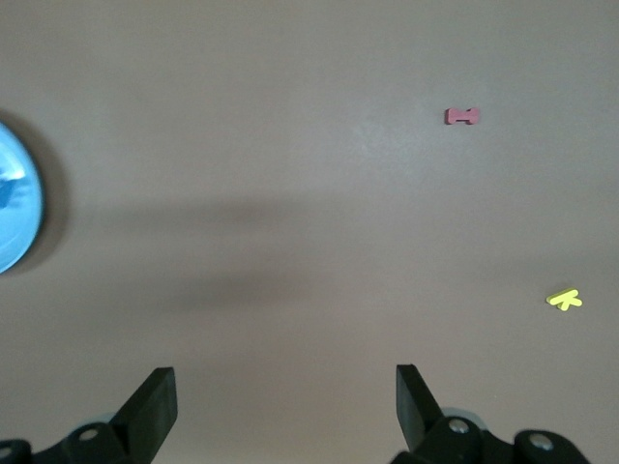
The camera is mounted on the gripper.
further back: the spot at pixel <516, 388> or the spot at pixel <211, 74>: The spot at pixel <516, 388>.
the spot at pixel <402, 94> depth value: 397 mm.
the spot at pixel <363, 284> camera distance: 430 mm.
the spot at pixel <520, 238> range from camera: 424 mm.
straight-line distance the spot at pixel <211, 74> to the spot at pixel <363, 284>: 281 mm.
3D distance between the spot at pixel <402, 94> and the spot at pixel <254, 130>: 162 mm.
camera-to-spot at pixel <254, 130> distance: 399 mm.
